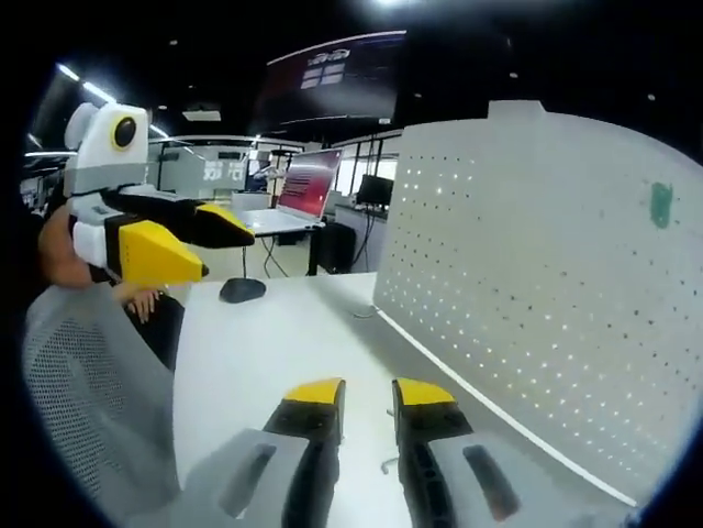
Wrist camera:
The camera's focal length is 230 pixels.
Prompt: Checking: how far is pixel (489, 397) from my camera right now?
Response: 10.1 in.

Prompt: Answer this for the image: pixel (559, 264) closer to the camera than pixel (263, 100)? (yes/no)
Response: Yes.

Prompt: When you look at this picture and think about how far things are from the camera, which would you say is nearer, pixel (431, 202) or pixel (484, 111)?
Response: Pixel (431, 202).

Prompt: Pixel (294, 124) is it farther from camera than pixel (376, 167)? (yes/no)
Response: No.

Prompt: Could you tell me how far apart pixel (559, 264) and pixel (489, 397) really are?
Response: 7.9 in.

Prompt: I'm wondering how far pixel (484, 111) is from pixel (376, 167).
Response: 110.9 in.

